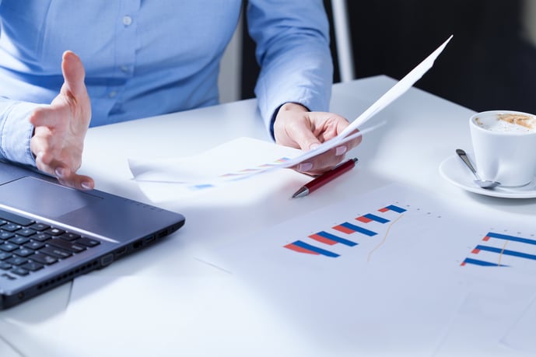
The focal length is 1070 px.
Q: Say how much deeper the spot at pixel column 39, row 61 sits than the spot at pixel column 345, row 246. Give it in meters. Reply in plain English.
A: The spot at pixel column 39, row 61 sits 0.41 metres further back.
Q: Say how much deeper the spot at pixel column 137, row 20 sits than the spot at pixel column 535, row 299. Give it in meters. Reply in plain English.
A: The spot at pixel column 137, row 20 sits 0.53 metres further back.
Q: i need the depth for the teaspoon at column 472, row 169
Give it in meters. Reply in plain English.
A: Around 1.39 metres.
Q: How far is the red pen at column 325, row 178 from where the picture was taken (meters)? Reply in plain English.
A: About 1.35 metres.
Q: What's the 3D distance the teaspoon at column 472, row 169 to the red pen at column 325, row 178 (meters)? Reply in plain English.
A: They're about 0.20 metres apart.
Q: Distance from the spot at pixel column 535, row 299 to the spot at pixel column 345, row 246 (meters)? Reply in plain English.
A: They're about 0.21 metres apart.
